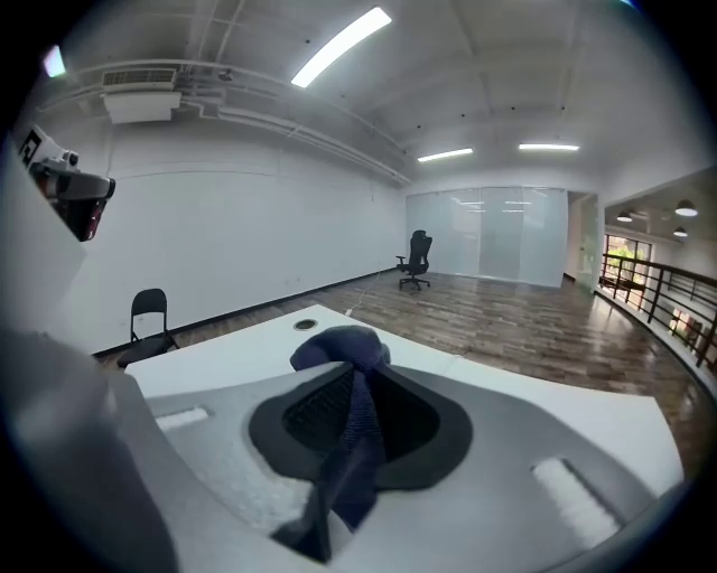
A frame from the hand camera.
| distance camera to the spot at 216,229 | 1.79m. |
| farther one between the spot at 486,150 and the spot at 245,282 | The spot at 486,150. |
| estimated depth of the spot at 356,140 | 2.87m. |
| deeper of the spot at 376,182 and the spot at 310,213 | The spot at 376,182. |
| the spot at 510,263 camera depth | 3.07m. |
